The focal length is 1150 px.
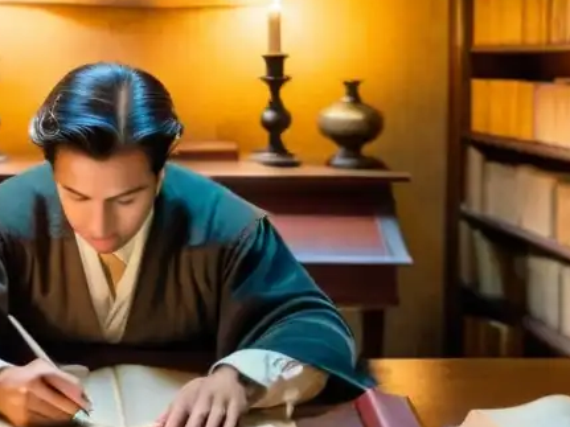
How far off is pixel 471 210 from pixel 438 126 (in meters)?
0.31

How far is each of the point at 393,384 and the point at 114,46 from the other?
2297 mm

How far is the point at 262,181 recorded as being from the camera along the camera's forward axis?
10.0 ft

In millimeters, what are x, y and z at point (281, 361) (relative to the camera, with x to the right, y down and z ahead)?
(-6, 182, 1440)

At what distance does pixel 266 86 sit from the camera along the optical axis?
145 inches

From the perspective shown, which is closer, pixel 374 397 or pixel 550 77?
pixel 374 397

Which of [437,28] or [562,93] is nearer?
[562,93]

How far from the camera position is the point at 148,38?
3.64m

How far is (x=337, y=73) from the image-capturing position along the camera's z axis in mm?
3712

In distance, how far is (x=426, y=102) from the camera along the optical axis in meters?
3.75

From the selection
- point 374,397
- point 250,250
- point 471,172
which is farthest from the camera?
point 471,172

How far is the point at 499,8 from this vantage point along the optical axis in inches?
135

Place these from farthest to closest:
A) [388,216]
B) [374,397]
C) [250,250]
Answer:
[388,216] > [250,250] > [374,397]

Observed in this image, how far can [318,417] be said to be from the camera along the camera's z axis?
1.41 metres

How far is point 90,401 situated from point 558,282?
2.06 meters

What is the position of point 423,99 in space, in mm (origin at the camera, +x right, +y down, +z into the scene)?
(442, -367, 3753)

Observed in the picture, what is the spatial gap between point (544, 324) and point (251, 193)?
891 millimetres

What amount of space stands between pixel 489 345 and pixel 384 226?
75 centimetres

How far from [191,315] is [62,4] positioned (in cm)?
210

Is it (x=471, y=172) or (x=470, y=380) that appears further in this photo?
(x=471, y=172)

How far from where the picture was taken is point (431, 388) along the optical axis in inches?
61.4

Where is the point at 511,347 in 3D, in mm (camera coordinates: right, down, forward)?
(643, 380, 3442)

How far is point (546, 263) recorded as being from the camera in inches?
128
